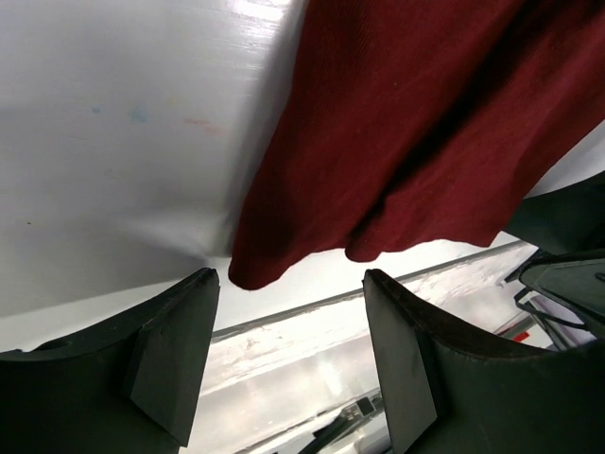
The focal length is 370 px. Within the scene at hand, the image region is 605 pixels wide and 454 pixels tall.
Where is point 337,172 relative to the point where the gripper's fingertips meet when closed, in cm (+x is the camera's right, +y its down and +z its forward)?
(1.7, -3.7, -1.9)

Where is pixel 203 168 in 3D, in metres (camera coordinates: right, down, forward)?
(-0.030, -0.019, 0.111)

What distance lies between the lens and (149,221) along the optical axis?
0.117 metres

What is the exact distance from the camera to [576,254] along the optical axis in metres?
0.195

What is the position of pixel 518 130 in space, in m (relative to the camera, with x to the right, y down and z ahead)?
(0.093, -0.044, 0.159)

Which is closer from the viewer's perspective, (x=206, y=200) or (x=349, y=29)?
(x=349, y=29)

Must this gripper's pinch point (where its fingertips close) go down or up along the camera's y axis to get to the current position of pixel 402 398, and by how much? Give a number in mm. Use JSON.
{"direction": "down", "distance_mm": 32}

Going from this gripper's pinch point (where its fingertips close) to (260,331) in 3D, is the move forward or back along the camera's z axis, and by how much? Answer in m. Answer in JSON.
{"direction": "forward", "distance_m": 0.078}

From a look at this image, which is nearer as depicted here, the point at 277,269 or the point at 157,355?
the point at 157,355

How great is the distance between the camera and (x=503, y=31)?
0.122 metres

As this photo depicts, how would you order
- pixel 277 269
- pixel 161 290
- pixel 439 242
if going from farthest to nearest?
pixel 439 242 → pixel 277 269 → pixel 161 290

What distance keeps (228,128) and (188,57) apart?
0.023 meters

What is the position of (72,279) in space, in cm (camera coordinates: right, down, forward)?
(-7.6, 1.5, 12.0)

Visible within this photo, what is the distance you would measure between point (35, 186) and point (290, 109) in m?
0.068

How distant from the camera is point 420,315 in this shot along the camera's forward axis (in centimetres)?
10.3

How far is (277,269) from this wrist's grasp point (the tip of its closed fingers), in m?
0.006

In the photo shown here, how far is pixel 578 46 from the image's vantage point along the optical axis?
12.8 cm

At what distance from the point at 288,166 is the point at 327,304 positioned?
151 mm

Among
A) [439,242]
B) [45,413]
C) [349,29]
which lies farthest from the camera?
[439,242]

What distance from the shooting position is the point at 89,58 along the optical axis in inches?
2.95

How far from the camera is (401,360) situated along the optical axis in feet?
0.352

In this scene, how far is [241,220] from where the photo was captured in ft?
0.431

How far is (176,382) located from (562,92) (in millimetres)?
188

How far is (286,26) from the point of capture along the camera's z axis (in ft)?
0.293

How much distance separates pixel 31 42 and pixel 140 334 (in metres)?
0.066

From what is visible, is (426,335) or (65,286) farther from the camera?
(65,286)

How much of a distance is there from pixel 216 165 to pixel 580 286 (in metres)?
0.202
